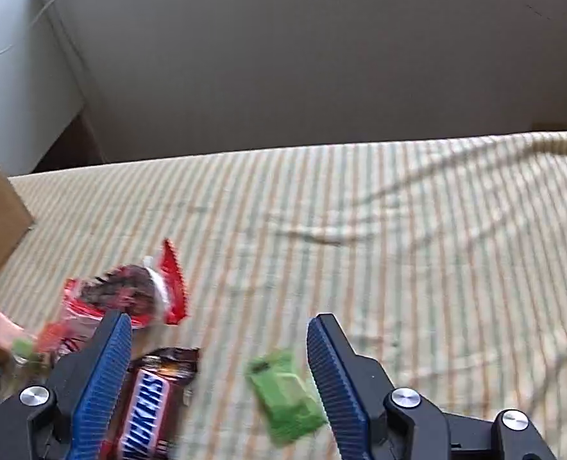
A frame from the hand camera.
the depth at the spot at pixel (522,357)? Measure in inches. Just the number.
6.8
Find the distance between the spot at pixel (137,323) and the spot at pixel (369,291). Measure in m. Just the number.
0.126
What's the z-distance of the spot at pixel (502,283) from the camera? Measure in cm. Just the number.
20.5
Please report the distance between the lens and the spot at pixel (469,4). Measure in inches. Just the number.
21.6
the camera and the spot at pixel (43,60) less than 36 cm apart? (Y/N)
N
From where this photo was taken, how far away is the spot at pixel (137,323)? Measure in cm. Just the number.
18.5
